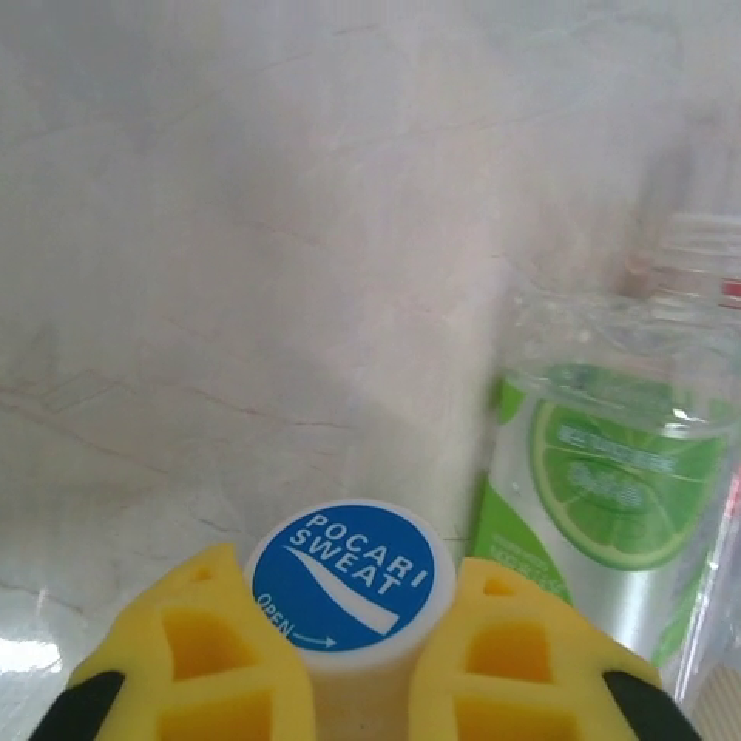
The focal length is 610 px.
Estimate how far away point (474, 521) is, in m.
0.187
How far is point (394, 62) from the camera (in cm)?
11.9
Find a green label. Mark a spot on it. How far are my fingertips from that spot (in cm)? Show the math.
Where the fingertips would meet: pixel (362, 601), depth ≈ 9.3 cm
Green label: pixel (624, 490), depth ≈ 14.1 cm
Ahead = object depth - fingertip depth = 14.1 - 9.3 = 4.8 cm
Right of the fingertips ≈ 6.2 cm
Down from the fingertips ≈ -0.8 cm
Distance = sqrt(ahead^2 + right^2 + down^2) = sqrt(4.8^2 + 6.2^2 + (-0.8)^2) = 7.9 cm
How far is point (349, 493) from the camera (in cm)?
14.2
